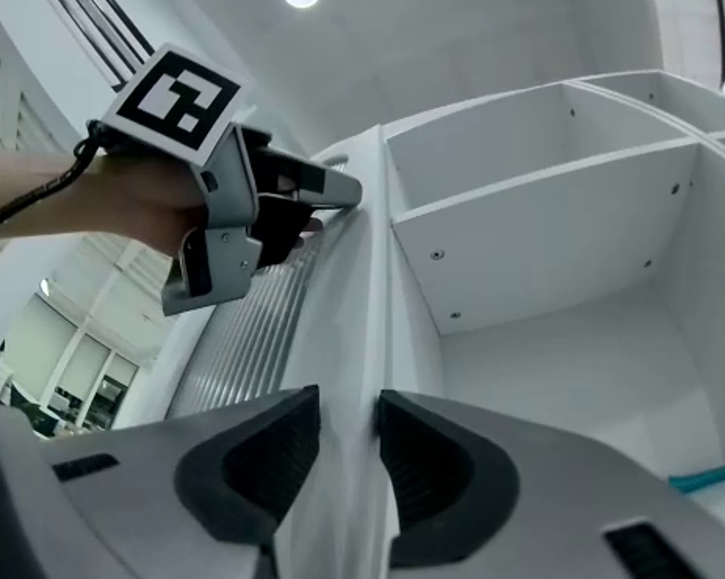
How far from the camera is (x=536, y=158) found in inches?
16.27

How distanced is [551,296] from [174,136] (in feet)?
1.41

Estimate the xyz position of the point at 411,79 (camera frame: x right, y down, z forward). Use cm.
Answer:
(87.8, -355.6, 315.9)

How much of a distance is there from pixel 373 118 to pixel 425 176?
171.25 inches

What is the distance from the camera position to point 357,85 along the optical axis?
328.7cm

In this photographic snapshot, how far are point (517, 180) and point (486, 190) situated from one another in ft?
0.10

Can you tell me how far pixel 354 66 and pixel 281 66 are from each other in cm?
121.9

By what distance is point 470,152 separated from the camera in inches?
16.97

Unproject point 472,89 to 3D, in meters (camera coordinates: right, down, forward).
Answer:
(1.962, -3.431, 3.159)

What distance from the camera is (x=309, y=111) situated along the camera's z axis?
3319 mm

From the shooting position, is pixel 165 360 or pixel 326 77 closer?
pixel 165 360

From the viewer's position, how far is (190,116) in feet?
0.29

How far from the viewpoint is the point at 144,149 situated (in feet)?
0.31

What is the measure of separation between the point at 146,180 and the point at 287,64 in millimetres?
4558

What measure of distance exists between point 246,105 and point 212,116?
12.749 feet

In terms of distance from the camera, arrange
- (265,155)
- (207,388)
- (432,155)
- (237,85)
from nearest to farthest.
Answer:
(237,85) → (265,155) → (207,388) → (432,155)

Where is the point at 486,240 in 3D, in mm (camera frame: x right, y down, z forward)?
(133, -52, 236)

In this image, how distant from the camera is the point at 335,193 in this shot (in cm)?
17.9

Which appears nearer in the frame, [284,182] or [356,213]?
[284,182]

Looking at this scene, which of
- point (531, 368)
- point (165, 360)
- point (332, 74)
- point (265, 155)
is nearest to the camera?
point (265, 155)

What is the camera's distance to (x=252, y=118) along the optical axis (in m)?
2.78

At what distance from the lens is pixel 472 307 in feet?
1.06

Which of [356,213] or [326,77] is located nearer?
[356,213]
